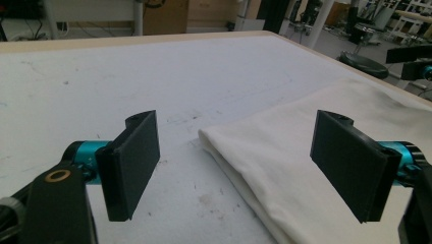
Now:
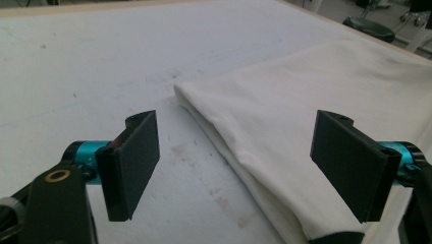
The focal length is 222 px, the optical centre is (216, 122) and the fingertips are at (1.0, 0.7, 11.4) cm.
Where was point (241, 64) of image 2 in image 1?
[259, 106]
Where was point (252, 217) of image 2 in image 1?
out of view
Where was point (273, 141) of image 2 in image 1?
[301, 193]
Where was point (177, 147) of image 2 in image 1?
[204, 197]
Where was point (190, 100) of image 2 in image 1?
[215, 146]
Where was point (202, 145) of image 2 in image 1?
[228, 195]
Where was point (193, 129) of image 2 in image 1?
[218, 176]
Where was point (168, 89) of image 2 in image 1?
[190, 131]
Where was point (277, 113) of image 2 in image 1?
[301, 161]
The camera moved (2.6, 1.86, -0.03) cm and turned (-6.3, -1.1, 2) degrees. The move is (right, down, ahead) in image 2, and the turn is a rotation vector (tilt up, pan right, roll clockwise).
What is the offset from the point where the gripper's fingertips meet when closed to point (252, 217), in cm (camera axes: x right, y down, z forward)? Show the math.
In image 1: out of view, so can't triangulate
Depth ≈ 14.0 cm
Right of the camera = (x − centre x) × depth ÷ focal length = (252 − 216) × 14.0 ÷ 222 = 2.3 cm
Down from the camera = (y − centre y) × depth ÷ focal length = (217 − 122) × 14.0 ÷ 222 = 6.0 cm
Offset = (right, down, depth) − fingertips = (2.3, 6.0, 14.0) − (1.0, 0.7, 11.4) = (1.3, 5.3, 2.6) cm
Is that point where the fingertips would close? no
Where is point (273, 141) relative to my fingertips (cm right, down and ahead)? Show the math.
In image 1: (301, 193)
Lens distortion: small
With the camera's turn undone = (301, 193) rotated by (6.3, 1.1, -2) degrees = (305, 164)
Parallax in x = 305 − 273 = 32 px
Pixels from centre = 305 − 216 = 89 px
Depth = (focal length × move right − pixels from centre × move ahead) ÷ parallax = (222 × 2.6 − 89 × (-0.03)) ÷ 32 = (577.2 − (-2.67)) ÷ 32 = 579.87 ÷ 32 = 18.1 cm
Right of the camera = (x − centre x) × depth ÷ focal length = (273 − 216) × 18.1 ÷ 222 = 4.6 cm
Down from the camera = (y − centre y) × depth ÷ focal length = (141 − 122) × 18.1 ÷ 222 = 1.5 cm
Offset = (right, down, depth) − fingertips = (4.6, 1.5, 18.1) − (1.0, 0.7, 11.4) = (3.6, 0.8, 6.7) cm
Is that point where the fingertips would close? no
